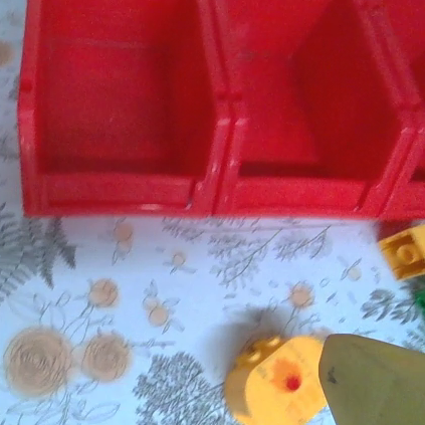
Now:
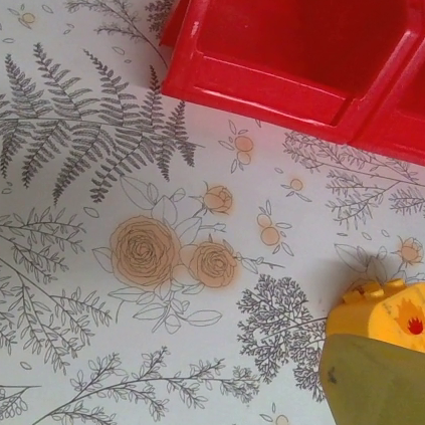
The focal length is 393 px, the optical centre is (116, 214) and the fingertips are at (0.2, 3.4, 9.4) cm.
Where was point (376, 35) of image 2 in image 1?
[205, 121]
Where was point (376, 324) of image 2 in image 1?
[252, 390]
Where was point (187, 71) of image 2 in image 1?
[38, 192]
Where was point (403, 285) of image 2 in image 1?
[279, 343]
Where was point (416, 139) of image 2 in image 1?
[269, 199]
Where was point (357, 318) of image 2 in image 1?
[240, 385]
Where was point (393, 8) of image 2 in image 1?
[208, 102]
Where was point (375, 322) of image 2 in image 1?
[250, 388]
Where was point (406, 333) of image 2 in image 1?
[282, 392]
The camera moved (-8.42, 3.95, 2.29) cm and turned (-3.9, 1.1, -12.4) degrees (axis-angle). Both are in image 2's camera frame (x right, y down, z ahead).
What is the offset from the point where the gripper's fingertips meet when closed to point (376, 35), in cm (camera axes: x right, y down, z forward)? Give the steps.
Same point in image 1: (205, 121)
Lens distortion: small
Corrected for the turn = (205, 121) rotated by (3.9, -1.1, 12.4) degrees = (220, 114)
Parallax in x = 220 - 376 = -156 px
Pixels from centre = 220 - 116 = 104 px
Depth = (focal length * move right - pixels from centre * move ahead) / parallax = (393 * (-8.42) - 104 * 2.29) / (-156) = (-3309.06 - 238.16) / (-156) = -3547.22 / (-156) = 22.7 cm
Right of the camera ~ 15.2 cm
Down from the camera ~ -10.5 cm
Offset = (right, down, depth) - fingertips = (15.2, -10.5, 22.7) - (0.2, 3.4, 9.4) = (15.0, -13.9, 13.3) cm
If I closed now, would that point be between the fingertips? no
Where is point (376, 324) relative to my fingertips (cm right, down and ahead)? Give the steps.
Same point in image 1: (252, 390)
Lens distortion: small
Corrected for the turn = (252, 390) rotated by (3.9, -1.1, 12.4) degrees = (203, 381)
Parallax in x = 203 - 376 = -173 px
Pixels from centre = 203 - 116 = 87 px
Depth = (focal length * move right - pixels from centre * move ahead) / parallax = (393 * (-8.42) - 87 * 2.29) / (-173) = (-3309.06 - 199.23) / (-173) = -3508.29 / (-173) = 20.3 cm
Right of the camera ~ 13.6 cm
Down from the camera ~ 5.7 cm
Offset = (right, down, depth) - fingertips = (13.6, 5.7, 20.3) - (0.2, 3.4, 9.4) = (13.4, 2.3, 10.9) cm
If I closed now, would that point be between the fingertips? no
